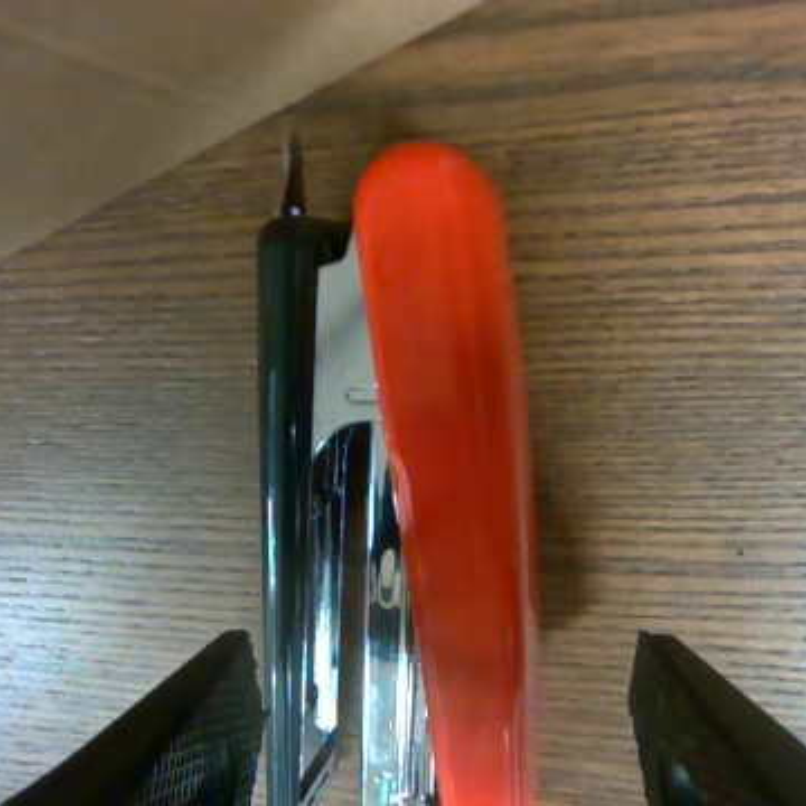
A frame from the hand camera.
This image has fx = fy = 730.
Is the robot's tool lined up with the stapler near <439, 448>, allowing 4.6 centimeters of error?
Yes
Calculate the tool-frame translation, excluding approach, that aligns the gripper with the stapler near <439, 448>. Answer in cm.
0.1 centimeters left / 2.8 centimeters up
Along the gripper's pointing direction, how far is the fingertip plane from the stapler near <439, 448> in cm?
0.7 centimeters
